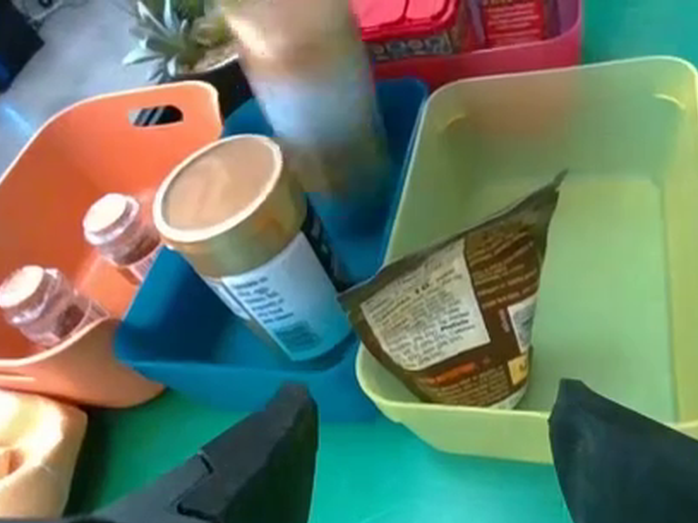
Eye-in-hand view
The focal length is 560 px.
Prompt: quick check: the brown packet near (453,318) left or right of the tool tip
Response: right

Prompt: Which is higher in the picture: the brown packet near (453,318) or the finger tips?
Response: the brown packet near (453,318)

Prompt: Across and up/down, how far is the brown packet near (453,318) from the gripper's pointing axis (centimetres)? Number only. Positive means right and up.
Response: (1.8, -2.1)

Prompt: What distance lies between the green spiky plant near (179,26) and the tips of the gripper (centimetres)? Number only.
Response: 40.6

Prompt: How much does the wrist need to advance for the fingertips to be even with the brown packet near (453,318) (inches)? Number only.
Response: 4.3

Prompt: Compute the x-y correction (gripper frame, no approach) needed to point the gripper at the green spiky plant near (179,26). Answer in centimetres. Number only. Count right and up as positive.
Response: (-16.0, 11.6)

